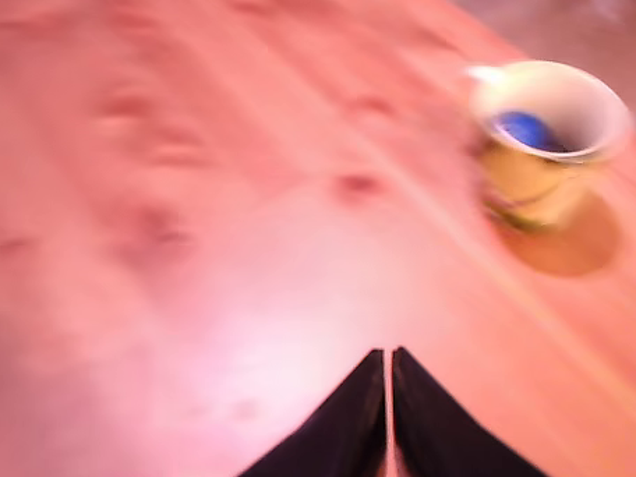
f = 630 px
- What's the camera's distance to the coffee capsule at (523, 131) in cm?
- 38.1 cm
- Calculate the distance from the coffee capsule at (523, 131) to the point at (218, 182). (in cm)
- 20.5 cm
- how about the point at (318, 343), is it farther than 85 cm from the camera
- nope
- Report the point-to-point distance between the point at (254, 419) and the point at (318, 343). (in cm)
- 5.5 cm
